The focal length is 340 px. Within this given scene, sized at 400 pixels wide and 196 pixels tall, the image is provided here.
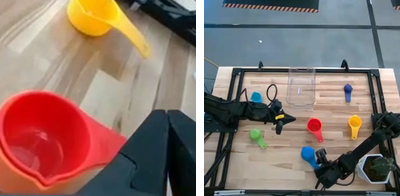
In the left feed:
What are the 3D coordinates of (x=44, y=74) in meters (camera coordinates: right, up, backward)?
(-0.060, 0.028, -0.403)

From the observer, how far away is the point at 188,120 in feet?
0.311

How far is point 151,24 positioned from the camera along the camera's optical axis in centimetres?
58.9

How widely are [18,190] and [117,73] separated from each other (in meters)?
0.234

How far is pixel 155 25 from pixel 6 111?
1.261 feet

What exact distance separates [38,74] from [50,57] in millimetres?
34

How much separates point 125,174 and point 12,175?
21.7 cm

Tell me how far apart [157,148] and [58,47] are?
37.5cm

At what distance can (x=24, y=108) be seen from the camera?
29.9 centimetres

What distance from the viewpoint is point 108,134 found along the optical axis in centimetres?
31.5

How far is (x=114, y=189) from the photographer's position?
0.199ft

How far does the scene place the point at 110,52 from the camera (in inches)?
19.18

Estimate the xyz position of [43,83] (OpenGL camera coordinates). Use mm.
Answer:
(-60, 17, -394)

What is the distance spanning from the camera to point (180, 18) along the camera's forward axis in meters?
0.598

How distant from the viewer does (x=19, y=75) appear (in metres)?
0.385

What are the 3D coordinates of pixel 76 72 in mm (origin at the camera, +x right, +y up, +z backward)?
(-26, 33, -429)

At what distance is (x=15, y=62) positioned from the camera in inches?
15.45
